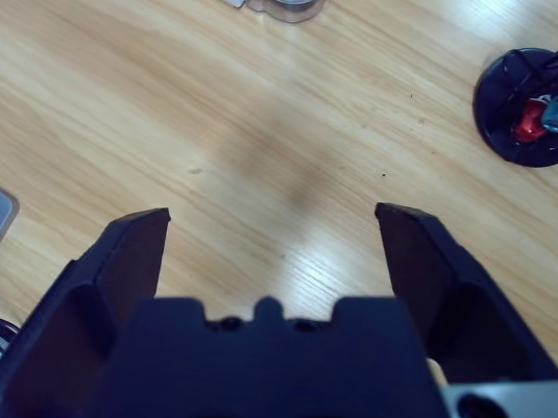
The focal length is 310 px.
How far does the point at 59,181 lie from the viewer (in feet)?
0.973

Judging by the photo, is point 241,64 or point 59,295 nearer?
point 59,295

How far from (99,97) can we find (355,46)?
0.251 metres

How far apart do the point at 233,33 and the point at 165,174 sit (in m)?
0.151

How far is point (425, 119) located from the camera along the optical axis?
301 millimetres

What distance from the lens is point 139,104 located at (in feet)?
0.989

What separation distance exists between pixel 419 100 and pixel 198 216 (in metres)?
0.236

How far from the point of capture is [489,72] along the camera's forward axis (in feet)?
0.972

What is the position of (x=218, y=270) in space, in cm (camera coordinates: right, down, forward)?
(-5.8, 5.9, 29.2)

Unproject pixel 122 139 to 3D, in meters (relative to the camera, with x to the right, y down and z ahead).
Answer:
(-0.152, -0.068, 0.299)

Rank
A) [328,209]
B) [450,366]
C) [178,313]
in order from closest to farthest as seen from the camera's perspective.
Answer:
1. [178,313]
2. [450,366]
3. [328,209]

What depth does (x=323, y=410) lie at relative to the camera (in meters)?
0.040

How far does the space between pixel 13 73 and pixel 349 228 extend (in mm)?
368

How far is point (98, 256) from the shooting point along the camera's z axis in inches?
3.03

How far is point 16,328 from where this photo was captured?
0.284 metres

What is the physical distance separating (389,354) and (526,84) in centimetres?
34.9

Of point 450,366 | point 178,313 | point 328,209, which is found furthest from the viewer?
point 328,209

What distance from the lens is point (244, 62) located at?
30.4cm

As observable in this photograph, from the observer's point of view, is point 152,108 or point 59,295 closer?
point 59,295

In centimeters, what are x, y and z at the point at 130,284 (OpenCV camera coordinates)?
(-4.3, 2.2, 8.7)

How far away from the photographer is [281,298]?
11.44 inches

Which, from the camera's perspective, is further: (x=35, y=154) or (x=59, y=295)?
(x=35, y=154)

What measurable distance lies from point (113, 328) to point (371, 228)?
25.4cm
